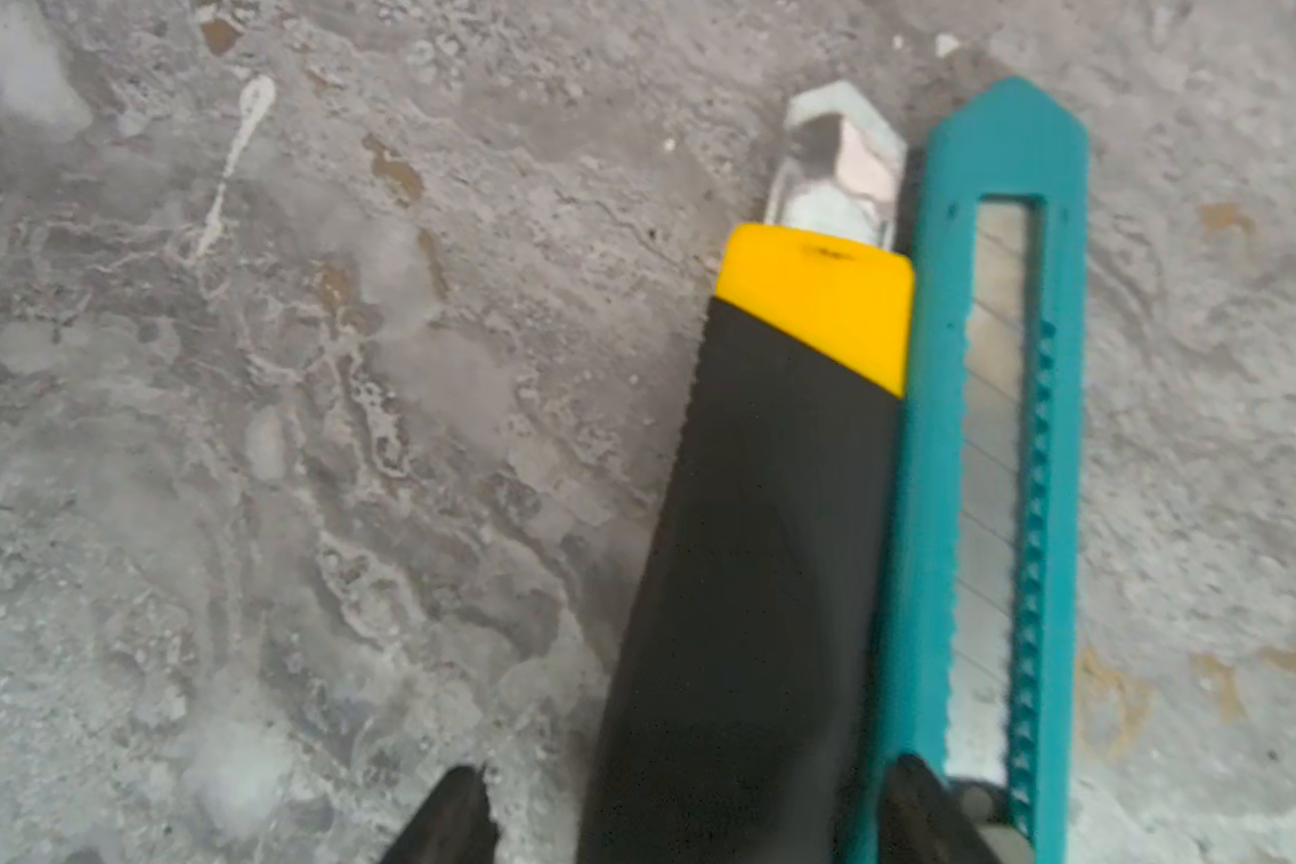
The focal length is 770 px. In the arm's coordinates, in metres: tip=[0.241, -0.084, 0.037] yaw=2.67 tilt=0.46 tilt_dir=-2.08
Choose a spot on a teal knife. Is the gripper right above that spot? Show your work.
Teal knife: at (1058, 493)
Going straight down, the gripper lands at: (673, 762)
Gap right in the picture ≈ 0.057 m
Gap up in the picture ≈ 0.034 m
Picture right, in the arm's axes = (cos(yaw), sin(yaw)) = (cos(2.67), sin(2.67)) = (-0.891, 0.454)
Picture up, in the arm's axes = (-sin(yaw), cos(yaw)) = (-0.454, -0.891)
Move = gap right * picture right + gap up * picture up = 0.057 * (-0.891, 0.454) + 0.034 * (-0.454, -0.891) = (-0.066, -0.004) m
Goal = tip + move = (0.241, -0.084) + (-0.066, -0.004) = (0.175, -0.088) m
Length of the move = sqrt((-0.066)^2 + (-0.004)^2) = 0.066 m
Lined up (within 0.02 m)? 0.066 >= 0.02, so no
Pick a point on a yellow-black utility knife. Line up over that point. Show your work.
Yellow-black utility knife: at (745, 554)
Going straight down, the gripper lands at: (673, 762)
Gap right in the picture ≈ 0.010 m
Gap up in the picture ≈ 0.026 m
Picture right, in the arm's axes = (cos(yaw), sin(yaw)) = (cos(2.67), sin(2.67)) = (-0.891, 0.454)
Picture up, in the arm's axes = (-sin(yaw), cos(yaw)) = (-0.454, -0.891)
Move = gap right * picture right + gap up * picture up = 0.010 * (-0.891, 0.454) + 0.026 * (-0.454, -0.891) = (-0.021, -0.019) m
Goal = tip + move = (0.241, -0.084) + (-0.021, -0.019) = (0.220, -0.103) m
Length of the move = sqrt((-0.021)^2 + (-0.019)^2) = 0.028 m
Lined up already (within 0.02 m)? 0.028 >= 0.02, so no
